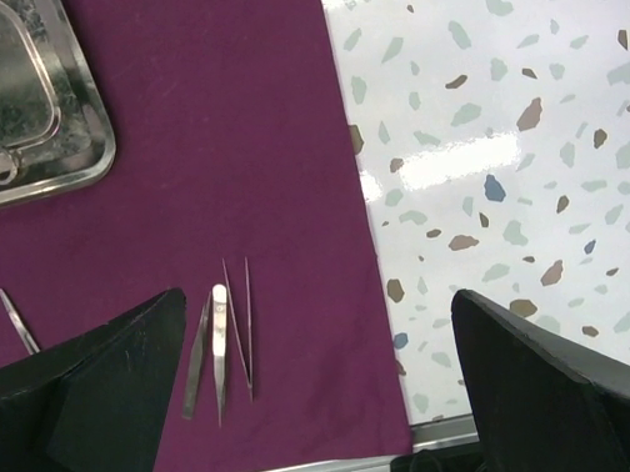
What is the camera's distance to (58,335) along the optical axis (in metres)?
0.41

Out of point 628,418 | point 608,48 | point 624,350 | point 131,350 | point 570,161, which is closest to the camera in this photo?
point 628,418

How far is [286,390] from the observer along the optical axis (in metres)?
0.41

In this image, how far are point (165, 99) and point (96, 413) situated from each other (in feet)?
0.90

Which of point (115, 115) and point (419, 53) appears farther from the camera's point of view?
point (115, 115)

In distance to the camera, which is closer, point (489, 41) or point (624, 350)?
point (489, 41)

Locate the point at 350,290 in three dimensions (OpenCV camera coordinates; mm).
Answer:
(27, 41, 373)

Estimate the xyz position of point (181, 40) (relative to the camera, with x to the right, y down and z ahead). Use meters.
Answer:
(-0.085, -0.125, 0.315)

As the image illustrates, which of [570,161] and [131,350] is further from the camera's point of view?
[570,161]

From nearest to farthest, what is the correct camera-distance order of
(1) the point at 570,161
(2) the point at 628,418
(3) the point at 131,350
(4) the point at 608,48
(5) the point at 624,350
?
(2) the point at 628,418, (3) the point at 131,350, (4) the point at 608,48, (1) the point at 570,161, (5) the point at 624,350

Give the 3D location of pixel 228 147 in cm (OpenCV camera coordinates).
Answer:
(-5.9, -6.0, 33.9)

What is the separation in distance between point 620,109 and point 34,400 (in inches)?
13.99

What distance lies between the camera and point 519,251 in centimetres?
35.5

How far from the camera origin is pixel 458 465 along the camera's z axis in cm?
42.1

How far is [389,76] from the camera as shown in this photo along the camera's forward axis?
31.6 centimetres

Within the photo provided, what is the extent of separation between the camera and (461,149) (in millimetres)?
330

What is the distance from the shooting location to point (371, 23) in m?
0.30

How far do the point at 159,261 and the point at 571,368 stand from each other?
1.095 ft

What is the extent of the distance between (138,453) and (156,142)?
265 mm

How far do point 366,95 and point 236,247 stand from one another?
0.14 metres

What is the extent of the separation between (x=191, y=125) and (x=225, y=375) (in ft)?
0.67

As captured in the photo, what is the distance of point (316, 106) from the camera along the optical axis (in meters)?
0.33

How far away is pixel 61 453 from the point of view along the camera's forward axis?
3.13 inches
